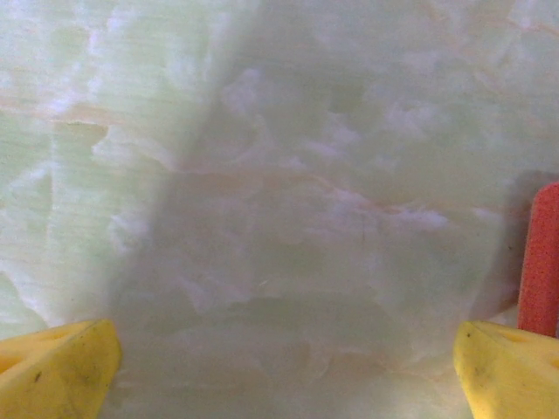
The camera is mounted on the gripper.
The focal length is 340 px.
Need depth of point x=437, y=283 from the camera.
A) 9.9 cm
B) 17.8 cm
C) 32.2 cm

A) 9.9 cm

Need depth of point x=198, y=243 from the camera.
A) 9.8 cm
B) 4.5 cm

A) 9.8 cm

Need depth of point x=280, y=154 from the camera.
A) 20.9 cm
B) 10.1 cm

B) 10.1 cm

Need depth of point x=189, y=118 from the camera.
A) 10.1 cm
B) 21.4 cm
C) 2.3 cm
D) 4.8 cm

A) 10.1 cm

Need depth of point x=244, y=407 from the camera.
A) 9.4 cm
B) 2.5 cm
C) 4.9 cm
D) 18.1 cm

A) 9.4 cm

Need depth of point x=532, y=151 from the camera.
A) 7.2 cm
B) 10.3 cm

B) 10.3 cm

